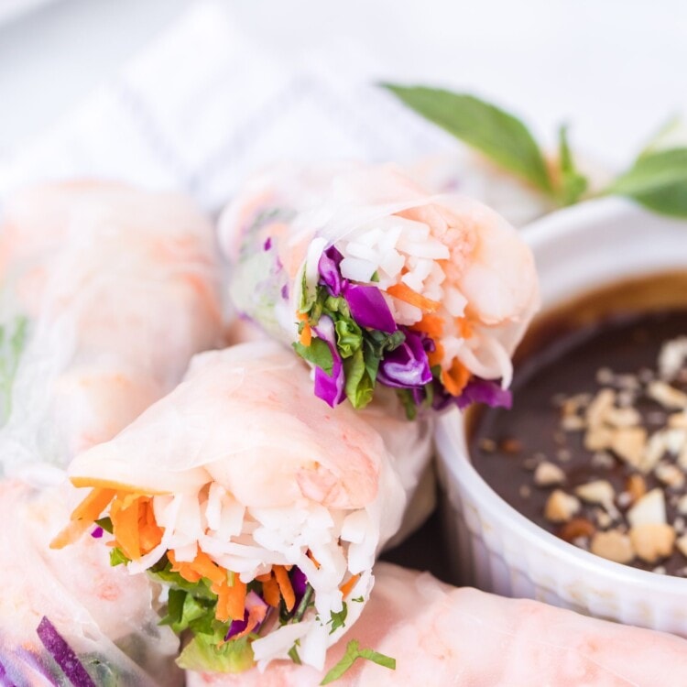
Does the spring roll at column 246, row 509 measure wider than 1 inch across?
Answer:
yes
